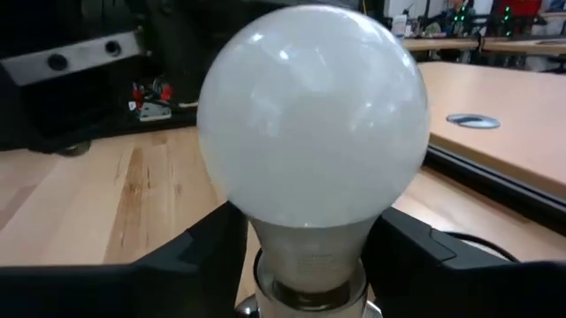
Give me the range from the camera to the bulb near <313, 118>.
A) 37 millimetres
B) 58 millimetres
B)
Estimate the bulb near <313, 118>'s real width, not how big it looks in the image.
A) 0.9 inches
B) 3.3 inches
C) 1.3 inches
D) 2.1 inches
D)
